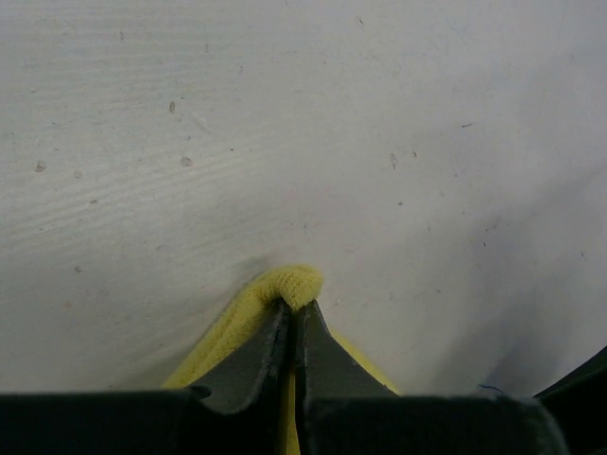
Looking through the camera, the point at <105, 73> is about 132 millimetres away.
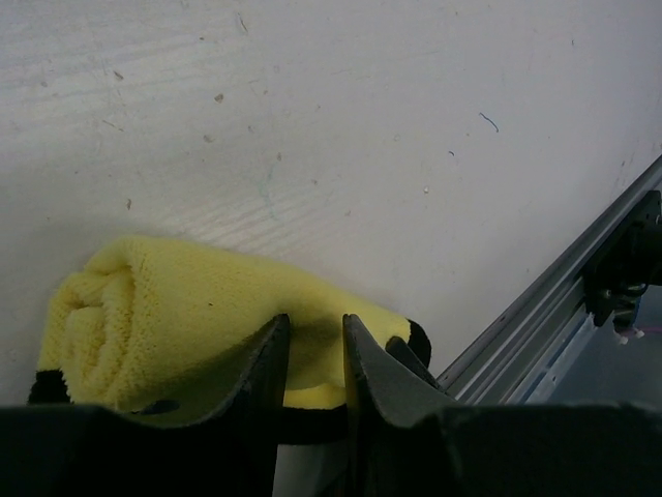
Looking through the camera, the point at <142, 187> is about 134 millimetres away.
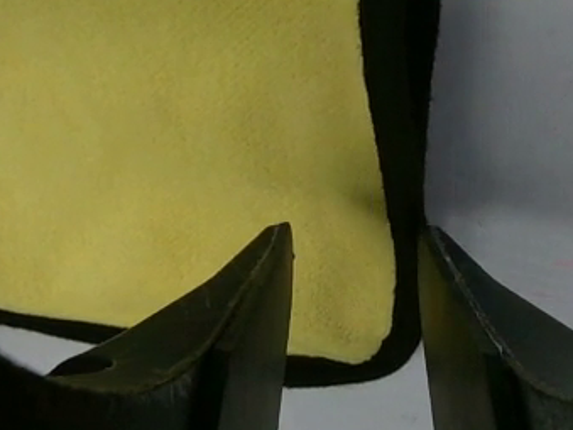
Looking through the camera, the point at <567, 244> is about 158 millimetres away.
